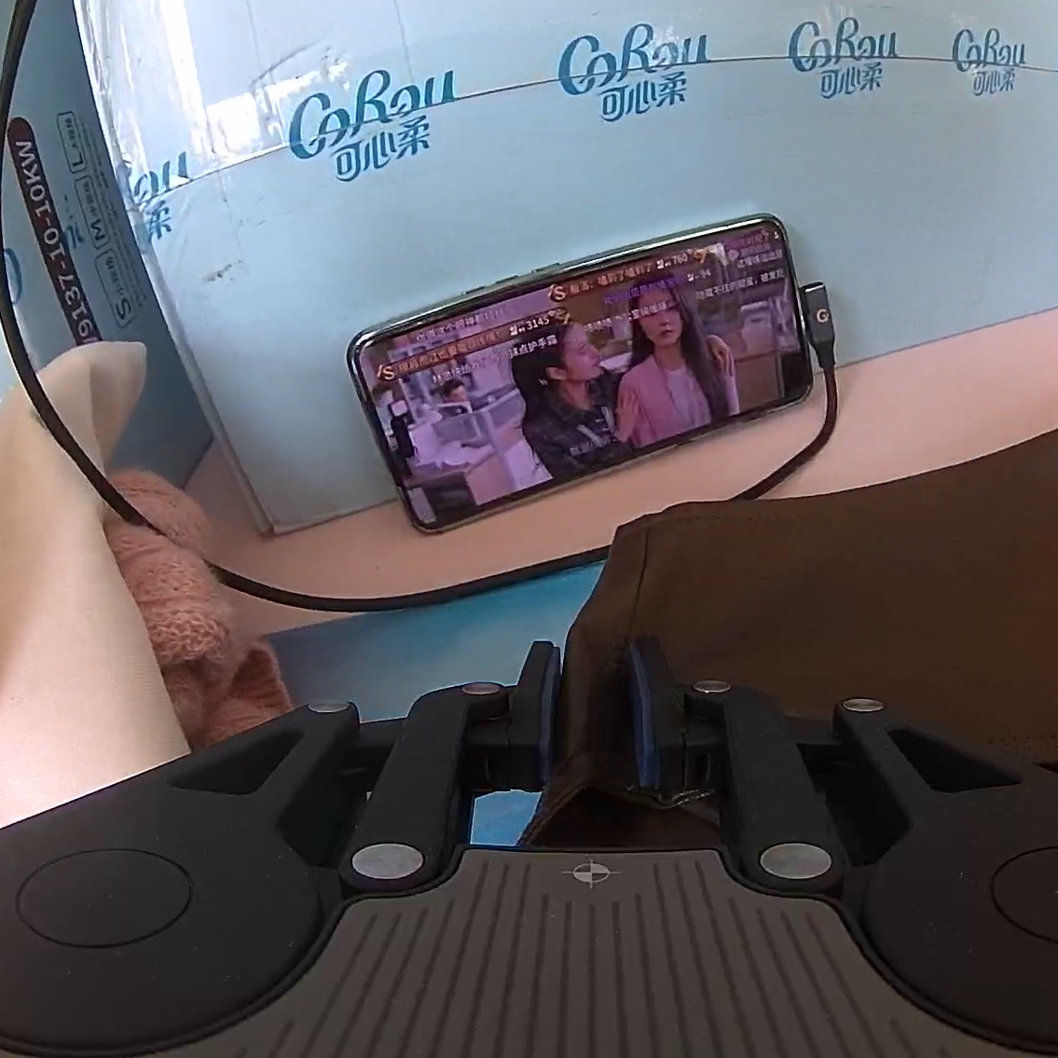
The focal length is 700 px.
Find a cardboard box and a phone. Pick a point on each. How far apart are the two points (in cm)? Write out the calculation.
Cardboard box: at (61, 201), depth ≈ 20.9 cm
Phone: at (527, 387), depth ≈ 23.7 cm
Gap across the image ≈ 21.8 cm
Depth gap = 23.7 − 20.9 = 2.8 cm
Total distance = √(gap across the image² + depth gap²) = √(21.8² + 2.8²) = 22.0 cm
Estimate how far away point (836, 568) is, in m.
0.173
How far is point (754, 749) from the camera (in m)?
0.081
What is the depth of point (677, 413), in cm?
25.6
